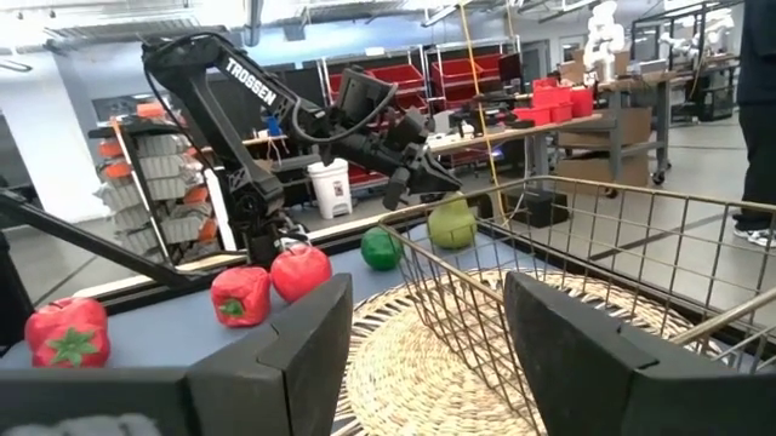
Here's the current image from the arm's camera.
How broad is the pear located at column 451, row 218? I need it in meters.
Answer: about 0.073 m
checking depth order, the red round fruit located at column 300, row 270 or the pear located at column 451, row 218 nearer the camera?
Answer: the red round fruit
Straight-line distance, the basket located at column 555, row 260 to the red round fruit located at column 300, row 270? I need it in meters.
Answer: about 0.332 m
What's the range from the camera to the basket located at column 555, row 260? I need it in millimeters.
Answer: about 515 mm
